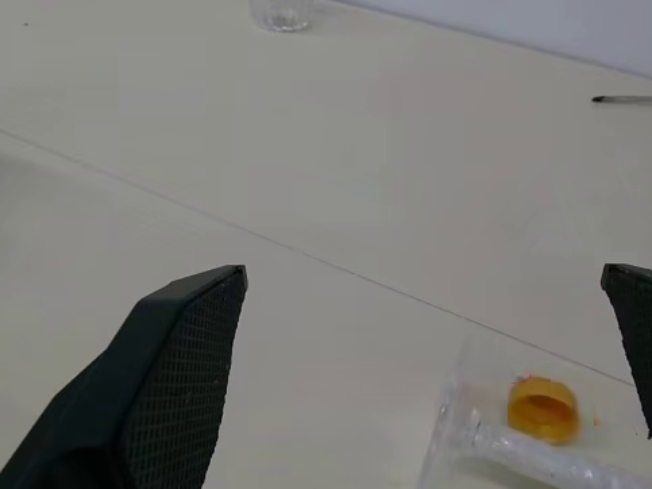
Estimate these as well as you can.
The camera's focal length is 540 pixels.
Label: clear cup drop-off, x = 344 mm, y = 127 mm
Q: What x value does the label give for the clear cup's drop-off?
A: The label gives an x value of 344 mm.
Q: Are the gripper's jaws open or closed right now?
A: Open
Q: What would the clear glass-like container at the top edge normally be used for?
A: Holding drinks
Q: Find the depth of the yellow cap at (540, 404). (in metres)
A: About 0.244 meters from the camera.
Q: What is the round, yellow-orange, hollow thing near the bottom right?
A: It looks like a plastic cap.
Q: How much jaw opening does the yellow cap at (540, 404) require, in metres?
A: 0.034 meters wide.
